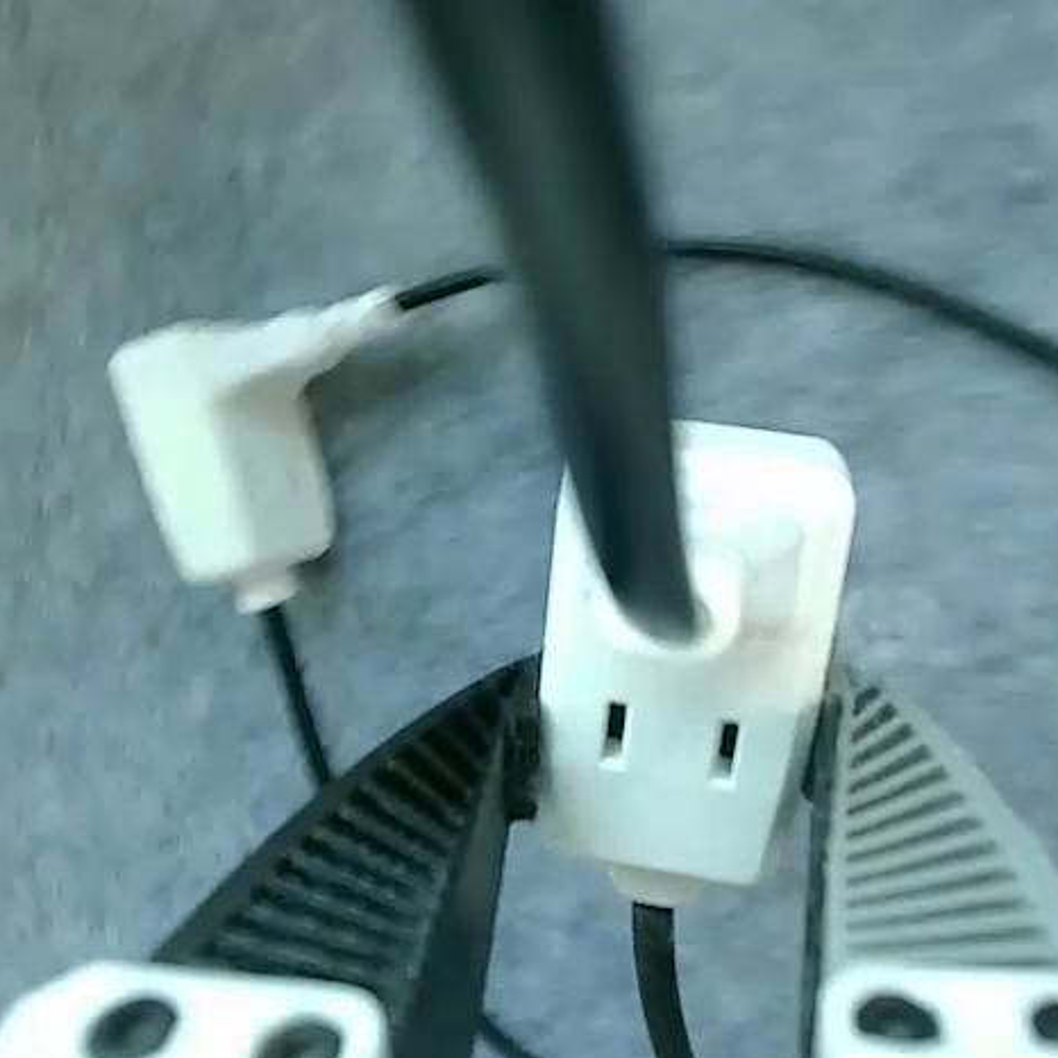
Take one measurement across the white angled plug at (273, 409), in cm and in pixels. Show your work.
Physical span ~ 4.7 cm
Opposite edges: (258, 320), (301, 562)
Span in the image = sqrt((301 - 258)**2 + (562 - 320)**2) = 246 px
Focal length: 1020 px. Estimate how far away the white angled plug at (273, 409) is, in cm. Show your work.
Distance = focal length * physical span / span in the image = 1020 * 4.7 / 246 = 19.5 cm
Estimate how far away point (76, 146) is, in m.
0.235
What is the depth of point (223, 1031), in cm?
7.2
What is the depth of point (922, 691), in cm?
17.6
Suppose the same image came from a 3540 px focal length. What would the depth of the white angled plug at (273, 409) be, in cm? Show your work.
Distance = focal length * physical span / span in the image = 3540 * 4.7 / 246 = 67.6 cm
